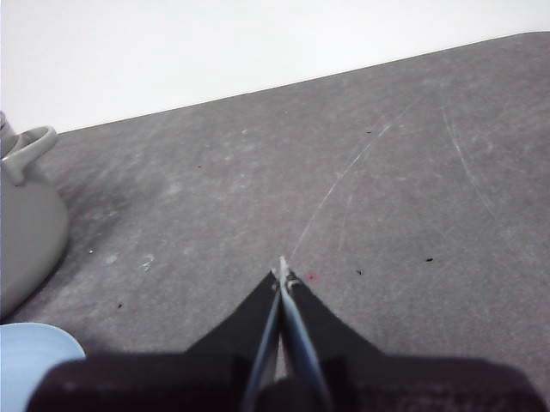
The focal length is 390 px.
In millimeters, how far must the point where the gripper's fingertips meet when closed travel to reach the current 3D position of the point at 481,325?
165

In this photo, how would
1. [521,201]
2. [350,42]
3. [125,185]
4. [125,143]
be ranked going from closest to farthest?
1. [521,201]
2. [125,185]
3. [125,143]
4. [350,42]

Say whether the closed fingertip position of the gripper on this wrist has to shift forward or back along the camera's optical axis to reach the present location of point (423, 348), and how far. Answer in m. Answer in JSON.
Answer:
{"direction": "forward", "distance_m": 0.098}

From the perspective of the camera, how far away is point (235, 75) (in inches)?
28.62

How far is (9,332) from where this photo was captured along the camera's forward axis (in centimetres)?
28.3

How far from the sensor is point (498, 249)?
0.929 feet

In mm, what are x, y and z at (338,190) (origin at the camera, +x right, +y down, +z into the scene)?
(57, -14, 393)

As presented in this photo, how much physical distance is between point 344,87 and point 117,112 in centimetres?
44.1

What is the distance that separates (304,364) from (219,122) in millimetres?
592

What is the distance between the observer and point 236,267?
1.075 ft

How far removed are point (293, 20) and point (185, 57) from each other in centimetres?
20.5

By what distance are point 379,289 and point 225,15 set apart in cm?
57.8

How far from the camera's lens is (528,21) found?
67.6 cm

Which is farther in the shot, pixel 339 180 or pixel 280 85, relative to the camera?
pixel 280 85

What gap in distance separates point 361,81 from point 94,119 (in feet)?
1.703

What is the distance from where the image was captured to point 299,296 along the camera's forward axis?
106 millimetres

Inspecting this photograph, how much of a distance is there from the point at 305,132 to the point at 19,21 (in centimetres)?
55.4

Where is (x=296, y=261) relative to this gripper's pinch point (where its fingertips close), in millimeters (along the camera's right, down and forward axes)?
(12, 21, 185)

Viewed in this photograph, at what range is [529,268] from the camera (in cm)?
26.3

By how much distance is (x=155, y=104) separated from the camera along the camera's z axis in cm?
75.5

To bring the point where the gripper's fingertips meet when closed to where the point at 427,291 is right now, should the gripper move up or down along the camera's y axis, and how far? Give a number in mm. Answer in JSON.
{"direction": "down", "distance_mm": 33}

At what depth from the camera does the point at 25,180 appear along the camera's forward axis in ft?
1.092

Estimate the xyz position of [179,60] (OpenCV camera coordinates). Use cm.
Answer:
(-18.8, -26.4, 71.1)

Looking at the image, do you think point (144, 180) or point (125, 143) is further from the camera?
point (125, 143)

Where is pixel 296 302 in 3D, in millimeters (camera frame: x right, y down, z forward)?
(4, 26, 102)

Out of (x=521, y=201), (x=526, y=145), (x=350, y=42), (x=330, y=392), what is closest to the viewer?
(x=330, y=392)

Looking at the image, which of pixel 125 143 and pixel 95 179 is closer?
pixel 95 179
